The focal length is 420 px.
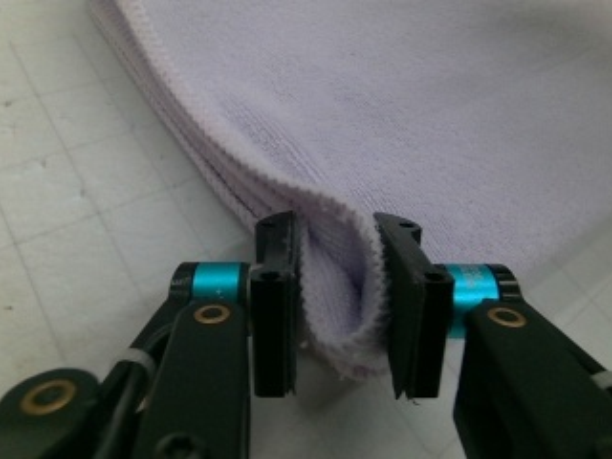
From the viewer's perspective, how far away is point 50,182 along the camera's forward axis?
0.110 metres

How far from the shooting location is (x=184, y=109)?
104 mm

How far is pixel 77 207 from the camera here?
0.354ft

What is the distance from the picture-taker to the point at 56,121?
0.395ft

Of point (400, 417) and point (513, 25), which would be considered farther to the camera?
point (513, 25)

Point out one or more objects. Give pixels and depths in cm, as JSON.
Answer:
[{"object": "folded lilac towel", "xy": [465, 106], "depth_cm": 17.3}]

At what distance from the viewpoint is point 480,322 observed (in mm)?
68

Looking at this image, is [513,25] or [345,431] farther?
[513,25]

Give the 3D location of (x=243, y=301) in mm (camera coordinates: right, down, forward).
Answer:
(-11, 13, 75)

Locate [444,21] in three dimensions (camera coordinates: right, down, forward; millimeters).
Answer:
(67, -100, 201)

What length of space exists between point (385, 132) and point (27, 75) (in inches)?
4.64

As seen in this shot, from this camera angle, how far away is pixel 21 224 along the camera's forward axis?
102 mm

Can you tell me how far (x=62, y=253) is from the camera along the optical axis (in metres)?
0.101

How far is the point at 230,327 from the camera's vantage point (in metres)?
0.065

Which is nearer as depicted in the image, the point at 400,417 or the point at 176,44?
the point at 400,417

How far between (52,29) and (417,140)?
0.133 meters

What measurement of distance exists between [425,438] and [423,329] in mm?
45

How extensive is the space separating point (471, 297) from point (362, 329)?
2.2 cm
